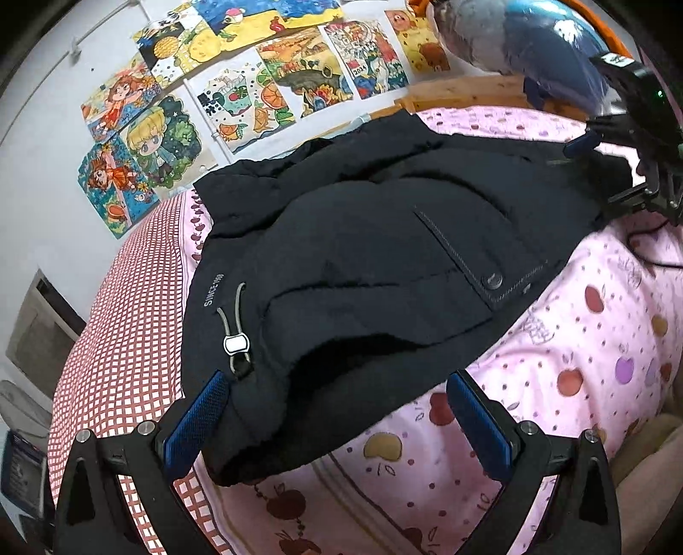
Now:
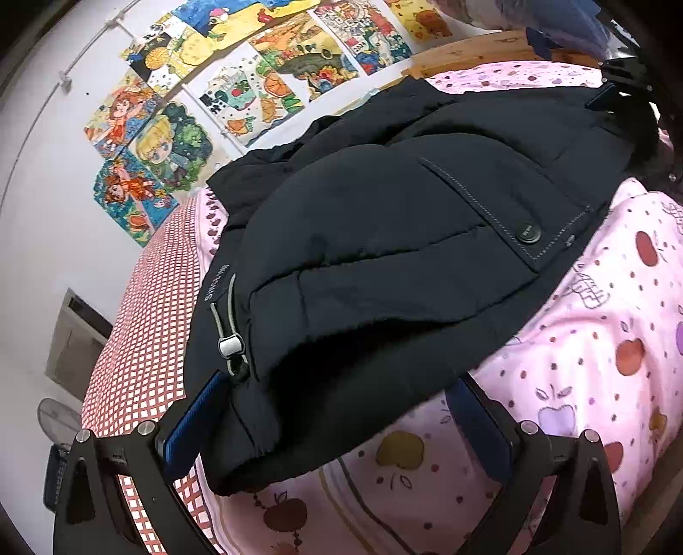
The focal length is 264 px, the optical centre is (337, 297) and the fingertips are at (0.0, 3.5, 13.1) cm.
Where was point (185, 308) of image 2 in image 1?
[168, 309]
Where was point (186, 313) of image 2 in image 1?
[169, 315]
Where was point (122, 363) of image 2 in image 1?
[102, 357]
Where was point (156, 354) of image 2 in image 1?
[138, 352]
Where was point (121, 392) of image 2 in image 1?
[101, 387]
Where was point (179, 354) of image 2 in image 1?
[162, 355]
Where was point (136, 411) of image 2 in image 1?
[119, 408]
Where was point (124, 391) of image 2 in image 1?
[105, 386]
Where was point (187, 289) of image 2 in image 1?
[170, 291]
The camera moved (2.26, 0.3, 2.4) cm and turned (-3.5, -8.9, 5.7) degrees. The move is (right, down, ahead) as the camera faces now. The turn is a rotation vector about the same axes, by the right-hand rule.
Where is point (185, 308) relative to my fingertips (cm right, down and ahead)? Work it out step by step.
Match in image 1: (168, 309)
Lens distortion: too large to triangulate
Estimated depth: about 27.0 cm
Right of the camera: about -17.7 cm
Down from the camera: about 1.3 cm
Offset = (right, down, depth) - fingertips = (-17.7, 1.3, 27.0) - (0.0, 3.5, 13.1) = (-17.7, -2.2, 13.9) cm
Between the fingers? no
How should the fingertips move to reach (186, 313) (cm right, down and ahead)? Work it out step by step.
Match in image 1: (169, 315)
Lens distortion: too large to triangulate
Estimated depth: about 26.4 cm
Right of the camera: about -17.2 cm
Down from the camera: about 1.9 cm
Offset = (right, down, depth) - fingertips = (-17.2, 1.9, 26.4) - (0.0, 3.5, 13.1) = (-17.2, -1.6, 13.3) cm
Between the fingers? no
